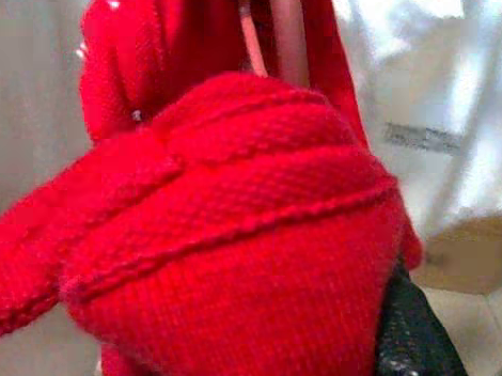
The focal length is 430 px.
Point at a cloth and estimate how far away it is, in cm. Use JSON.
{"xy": [223, 243], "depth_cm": 5.3}
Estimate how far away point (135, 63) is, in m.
0.10
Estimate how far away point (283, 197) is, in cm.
5.4
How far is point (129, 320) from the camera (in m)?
0.05
